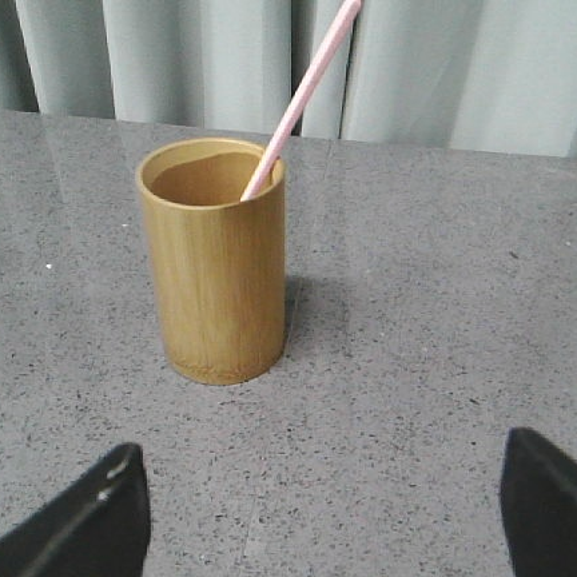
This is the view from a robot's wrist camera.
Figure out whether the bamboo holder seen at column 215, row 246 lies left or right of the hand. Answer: Easy: left.
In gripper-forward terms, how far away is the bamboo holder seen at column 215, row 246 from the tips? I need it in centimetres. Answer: Roughly 23.2 cm ahead of the tips.
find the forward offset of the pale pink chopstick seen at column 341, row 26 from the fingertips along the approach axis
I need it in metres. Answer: 0.269 m forward.
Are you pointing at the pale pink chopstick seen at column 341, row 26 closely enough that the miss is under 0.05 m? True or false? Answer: False.
